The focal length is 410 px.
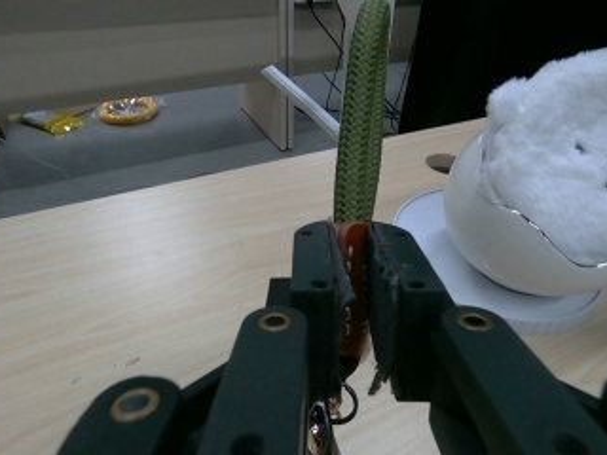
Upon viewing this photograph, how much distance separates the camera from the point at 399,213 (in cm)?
36.7

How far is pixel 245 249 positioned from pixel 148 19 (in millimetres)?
1225

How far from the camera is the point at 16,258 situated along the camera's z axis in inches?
13.11

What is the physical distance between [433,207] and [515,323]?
0.130 meters

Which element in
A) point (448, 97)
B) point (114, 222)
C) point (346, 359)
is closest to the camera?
point (346, 359)

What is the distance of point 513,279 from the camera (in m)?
0.264

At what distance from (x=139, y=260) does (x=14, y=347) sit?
3.91 inches

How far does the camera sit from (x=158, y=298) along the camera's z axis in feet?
0.990

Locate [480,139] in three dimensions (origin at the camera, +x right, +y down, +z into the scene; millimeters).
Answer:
(121, -60, 275)

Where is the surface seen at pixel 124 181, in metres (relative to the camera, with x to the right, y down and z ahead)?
(-0.673, -0.175, 1.568)

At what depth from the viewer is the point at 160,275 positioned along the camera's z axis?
320 millimetres

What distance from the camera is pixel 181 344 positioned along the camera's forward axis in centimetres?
27.2

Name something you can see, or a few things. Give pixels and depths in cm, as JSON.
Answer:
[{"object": "green woven strap", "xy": [363, 114], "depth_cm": 10.6}]

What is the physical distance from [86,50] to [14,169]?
0.649 metres

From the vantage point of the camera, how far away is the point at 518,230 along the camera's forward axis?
242mm

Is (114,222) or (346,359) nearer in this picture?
(346,359)

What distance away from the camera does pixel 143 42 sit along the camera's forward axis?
131.5 cm

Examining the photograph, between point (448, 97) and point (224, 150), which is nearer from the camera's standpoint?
point (448, 97)
